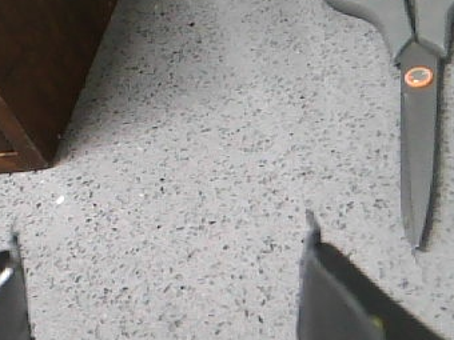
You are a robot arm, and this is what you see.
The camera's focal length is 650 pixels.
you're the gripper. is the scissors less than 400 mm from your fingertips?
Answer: yes
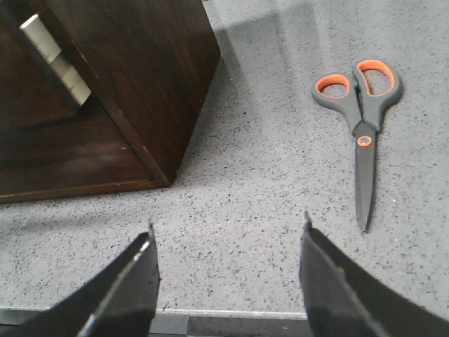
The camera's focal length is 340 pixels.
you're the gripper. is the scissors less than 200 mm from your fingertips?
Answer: no
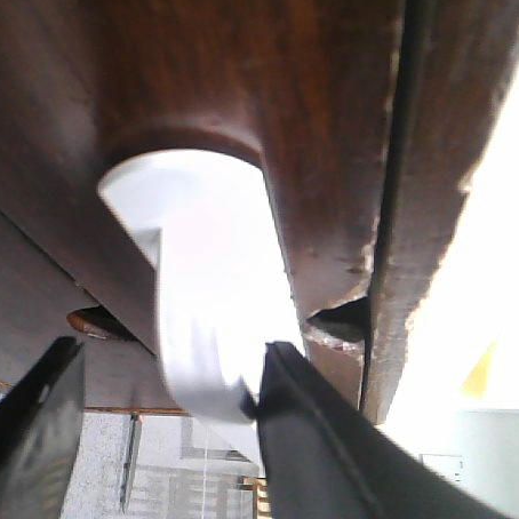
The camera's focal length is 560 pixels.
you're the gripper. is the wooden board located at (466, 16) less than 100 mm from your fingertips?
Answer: yes
